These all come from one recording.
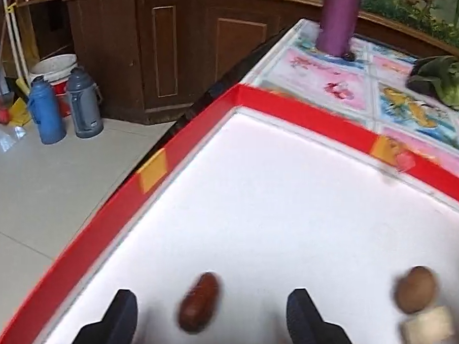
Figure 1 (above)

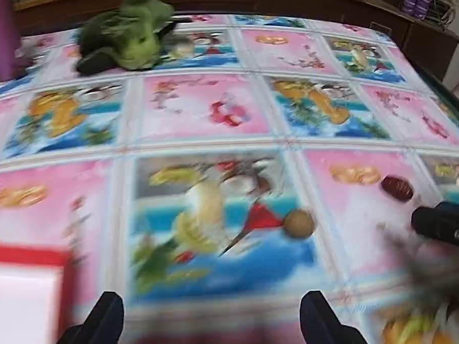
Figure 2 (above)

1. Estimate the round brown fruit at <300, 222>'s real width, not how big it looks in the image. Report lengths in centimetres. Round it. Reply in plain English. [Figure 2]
It measures about 2cm.
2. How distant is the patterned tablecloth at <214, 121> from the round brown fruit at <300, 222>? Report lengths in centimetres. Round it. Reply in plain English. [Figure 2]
Roughly 14cm.
